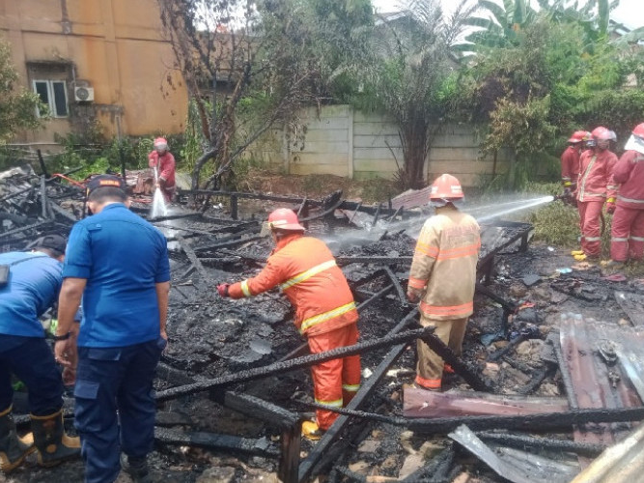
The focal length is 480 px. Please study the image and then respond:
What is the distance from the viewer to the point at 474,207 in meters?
10.2

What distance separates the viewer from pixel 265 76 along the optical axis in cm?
1186

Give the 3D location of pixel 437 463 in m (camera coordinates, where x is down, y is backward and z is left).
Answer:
(1.30, -2.80, -0.68)

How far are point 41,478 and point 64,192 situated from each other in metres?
6.76

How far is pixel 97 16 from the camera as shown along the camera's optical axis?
565 inches

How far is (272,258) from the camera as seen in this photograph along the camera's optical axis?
3.45 meters

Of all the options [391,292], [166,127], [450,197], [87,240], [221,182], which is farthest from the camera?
[166,127]

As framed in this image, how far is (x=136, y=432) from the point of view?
9.06 feet

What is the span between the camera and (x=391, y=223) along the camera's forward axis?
24.2ft

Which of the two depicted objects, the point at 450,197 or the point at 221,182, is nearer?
the point at 450,197

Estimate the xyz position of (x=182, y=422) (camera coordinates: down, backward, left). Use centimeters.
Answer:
(130, -342, 101)

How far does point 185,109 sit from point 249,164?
15.7 feet

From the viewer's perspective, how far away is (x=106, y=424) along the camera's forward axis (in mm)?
2569

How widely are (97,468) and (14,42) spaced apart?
579 inches

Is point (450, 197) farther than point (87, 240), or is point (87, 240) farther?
point (450, 197)

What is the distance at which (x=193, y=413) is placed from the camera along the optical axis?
142 inches

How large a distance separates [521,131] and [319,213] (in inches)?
189

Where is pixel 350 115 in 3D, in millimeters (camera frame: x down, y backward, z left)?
(-3298, -12438, -758)

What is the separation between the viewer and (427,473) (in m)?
2.74

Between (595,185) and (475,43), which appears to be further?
(475,43)

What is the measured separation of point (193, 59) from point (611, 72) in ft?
31.5

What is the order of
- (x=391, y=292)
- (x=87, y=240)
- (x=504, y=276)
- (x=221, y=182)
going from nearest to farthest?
(x=87, y=240)
(x=391, y=292)
(x=504, y=276)
(x=221, y=182)

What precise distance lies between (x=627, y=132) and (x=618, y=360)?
8332 millimetres
